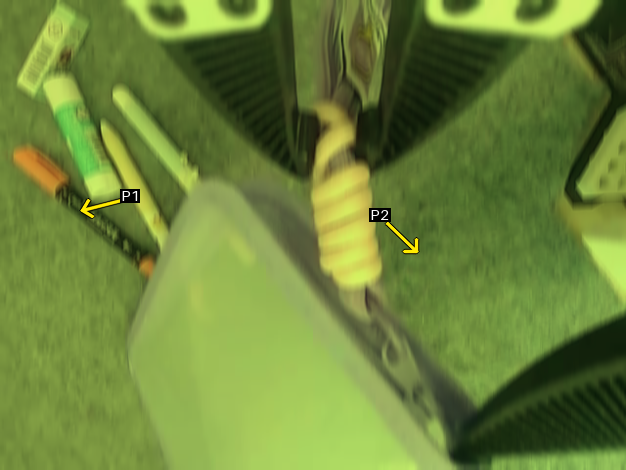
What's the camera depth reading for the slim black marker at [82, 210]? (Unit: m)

About 0.286 m from the camera.

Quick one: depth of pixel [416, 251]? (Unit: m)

I'd say 0.270 m.

